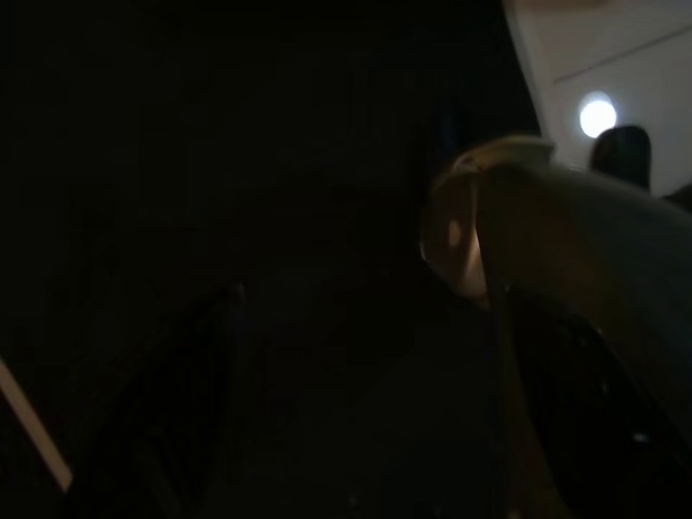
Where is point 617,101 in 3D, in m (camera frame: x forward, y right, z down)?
(0.577, 0.369, -0.214)

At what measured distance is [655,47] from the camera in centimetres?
56.4

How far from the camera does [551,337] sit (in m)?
0.087

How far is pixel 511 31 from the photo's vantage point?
53.0cm

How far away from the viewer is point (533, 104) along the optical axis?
1.783ft

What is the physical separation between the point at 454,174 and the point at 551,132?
432 millimetres

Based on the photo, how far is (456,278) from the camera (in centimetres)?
25.6

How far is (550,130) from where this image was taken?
0.587 meters

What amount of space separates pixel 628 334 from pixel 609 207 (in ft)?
0.359

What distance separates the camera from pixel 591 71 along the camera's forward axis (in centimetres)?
57.6

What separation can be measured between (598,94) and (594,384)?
636 mm

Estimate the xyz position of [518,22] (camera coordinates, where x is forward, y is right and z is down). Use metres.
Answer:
(0.558, 0.227, -0.309)

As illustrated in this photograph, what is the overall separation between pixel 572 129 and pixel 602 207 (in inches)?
19.74

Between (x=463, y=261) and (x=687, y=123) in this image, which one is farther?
(x=687, y=123)

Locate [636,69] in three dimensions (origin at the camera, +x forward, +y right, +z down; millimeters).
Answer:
(569, 389, -253)

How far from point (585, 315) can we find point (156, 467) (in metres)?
0.072

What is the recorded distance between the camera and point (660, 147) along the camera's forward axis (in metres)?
0.587

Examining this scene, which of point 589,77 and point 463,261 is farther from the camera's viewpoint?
point 589,77

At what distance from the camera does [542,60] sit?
0.572 m

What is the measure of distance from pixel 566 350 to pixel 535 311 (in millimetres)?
11
